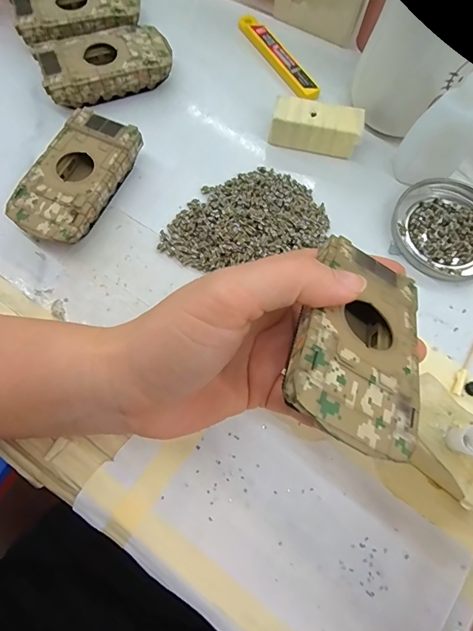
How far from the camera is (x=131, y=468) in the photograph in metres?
0.220

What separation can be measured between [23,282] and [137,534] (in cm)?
16.9

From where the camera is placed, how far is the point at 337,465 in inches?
8.81

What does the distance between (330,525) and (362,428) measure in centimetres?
11.5

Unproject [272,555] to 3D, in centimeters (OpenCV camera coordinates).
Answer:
(1.9, 12.8, 20.8)

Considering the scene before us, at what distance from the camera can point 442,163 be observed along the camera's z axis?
0.903 ft

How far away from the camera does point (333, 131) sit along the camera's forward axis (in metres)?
0.281

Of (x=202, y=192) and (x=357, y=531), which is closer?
(x=357, y=531)

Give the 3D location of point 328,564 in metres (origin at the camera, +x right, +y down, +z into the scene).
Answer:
(0.049, 0.132, 0.208)

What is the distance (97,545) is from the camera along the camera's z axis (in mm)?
346

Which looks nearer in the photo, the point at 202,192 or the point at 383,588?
the point at 383,588

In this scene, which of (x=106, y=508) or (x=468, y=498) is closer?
(x=468, y=498)

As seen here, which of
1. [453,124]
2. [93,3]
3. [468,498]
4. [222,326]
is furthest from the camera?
[93,3]

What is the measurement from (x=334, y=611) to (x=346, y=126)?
0.298 m

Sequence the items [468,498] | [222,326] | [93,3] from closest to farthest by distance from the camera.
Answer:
[222,326]
[468,498]
[93,3]

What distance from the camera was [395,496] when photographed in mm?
220

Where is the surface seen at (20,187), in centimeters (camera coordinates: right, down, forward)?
(-13.9, -8.2, 25.2)

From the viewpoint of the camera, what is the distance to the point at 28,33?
30.3 cm

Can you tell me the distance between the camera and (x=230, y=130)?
30.7 centimetres

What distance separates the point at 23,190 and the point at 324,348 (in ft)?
0.731

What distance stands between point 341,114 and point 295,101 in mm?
35

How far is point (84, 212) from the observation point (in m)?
0.249

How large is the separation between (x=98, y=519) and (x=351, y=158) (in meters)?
0.299
